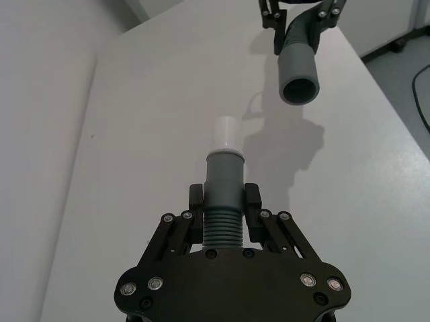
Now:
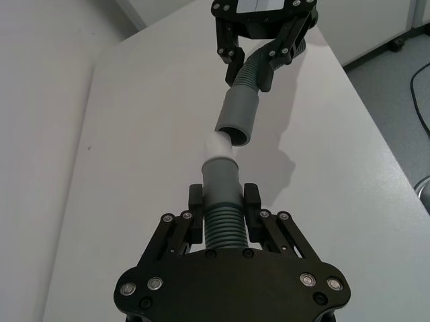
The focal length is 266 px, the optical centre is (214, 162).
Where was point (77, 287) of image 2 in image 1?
[78, 277]
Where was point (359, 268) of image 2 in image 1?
[378, 252]
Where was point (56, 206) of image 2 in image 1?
[56, 195]
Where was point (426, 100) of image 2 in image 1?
[428, 101]
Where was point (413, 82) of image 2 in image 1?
[415, 82]
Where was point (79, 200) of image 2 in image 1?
[80, 189]
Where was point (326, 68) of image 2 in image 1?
[339, 54]
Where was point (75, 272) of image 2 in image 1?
[75, 262]
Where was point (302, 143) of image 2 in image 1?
[314, 128]
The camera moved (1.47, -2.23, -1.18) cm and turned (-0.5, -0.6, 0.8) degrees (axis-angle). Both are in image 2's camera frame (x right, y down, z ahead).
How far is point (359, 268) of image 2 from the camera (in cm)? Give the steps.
Same point in image 1: (378, 252)
Lens distortion: small
Corrected for the turn = (378, 252) rotated by (0.5, 0.6, -0.8) degrees = (383, 248)
Disparity in x = 383 - 359 = 24 px
Pixels from centre = 383 - 214 = 169 px
Depth = (focal length * move right - pixels from centre * move ahead) / disparity = (266 * 1.47 - 169 * (-1.18)) / 24 = (391.02 - (-199.42)) / 24 = 590.44 / 24 = 24.6 cm
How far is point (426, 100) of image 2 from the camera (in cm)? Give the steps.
Same point in image 1: (428, 101)
Lens distortion: small
Corrected for the turn = (428, 101) rotated by (0.5, 0.6, -0.8) degrees = (432, 95)
Disparity in x = 432 - 426 = 6 px, too small to triangulate
Depth ≈ 109.6 cm
